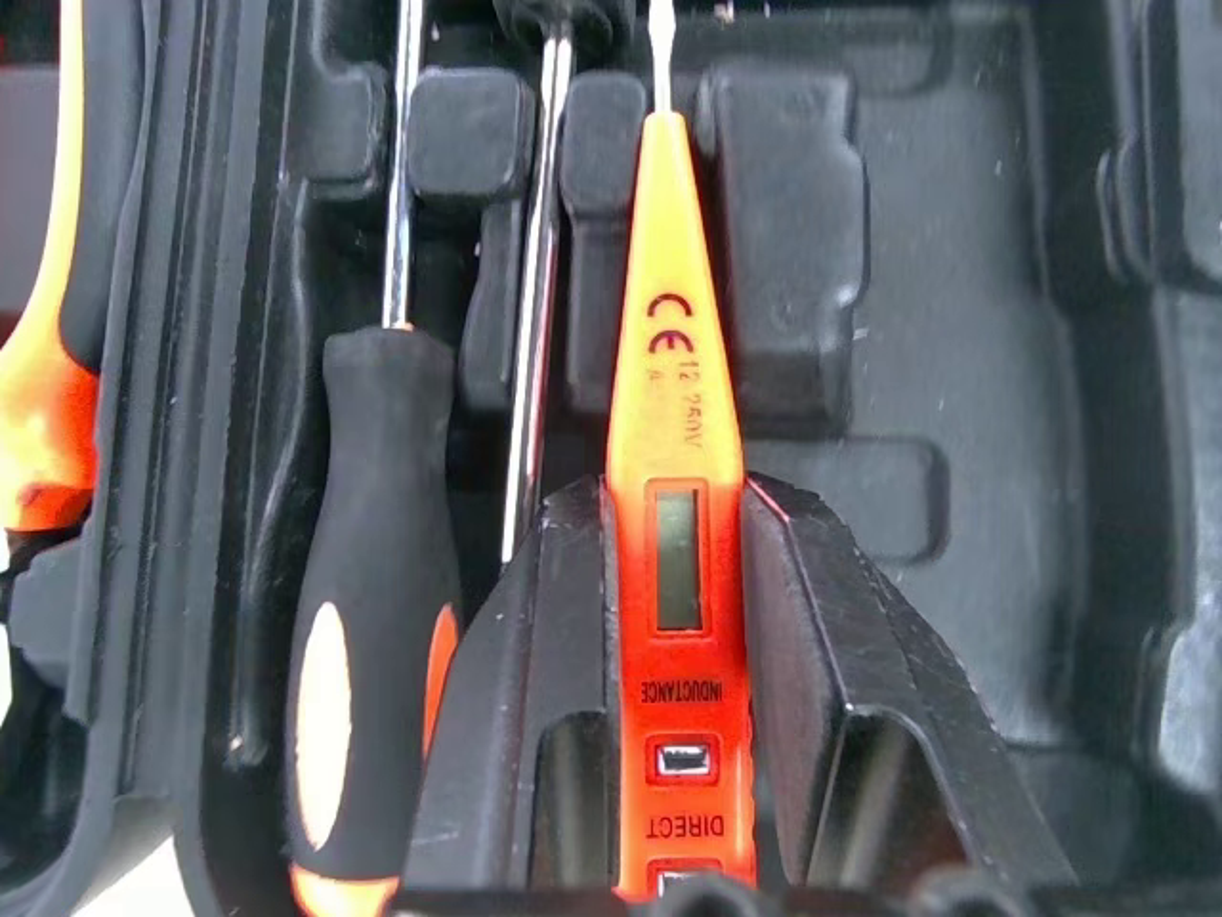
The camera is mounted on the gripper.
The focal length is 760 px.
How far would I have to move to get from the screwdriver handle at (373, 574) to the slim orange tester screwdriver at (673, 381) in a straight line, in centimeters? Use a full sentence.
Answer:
The straight-line distance between the screwdriver handle at (373, 574) and the slim orange tester screwdriver at (673, 381) is 4.9 centimeters.
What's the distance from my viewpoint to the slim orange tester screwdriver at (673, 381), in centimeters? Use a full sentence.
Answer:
The camera is separated from the slim orange tester screwdriver at (673, 381) by 9.2 centimeters.
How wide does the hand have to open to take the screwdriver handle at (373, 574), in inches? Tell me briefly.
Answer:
Width-wise, the screwdriver handle at (373, 574) comes in at 0.8 inches.
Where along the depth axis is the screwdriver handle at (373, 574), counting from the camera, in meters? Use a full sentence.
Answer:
The z-distance from the camera to the screwdriver handle at (373, 574) is 0.104 meters.
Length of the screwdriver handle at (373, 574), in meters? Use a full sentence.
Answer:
Along its longest axis, the screwdriver handle at (373, 574) measures 0.075 meters.
